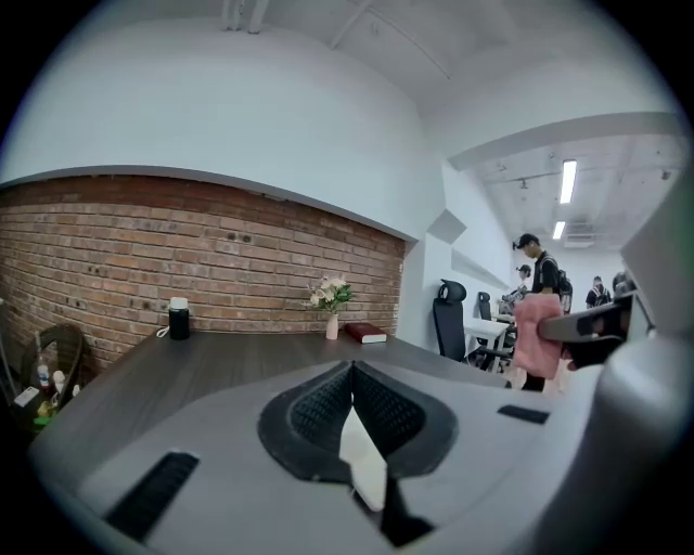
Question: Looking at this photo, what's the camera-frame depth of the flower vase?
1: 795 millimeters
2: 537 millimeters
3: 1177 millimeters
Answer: 1

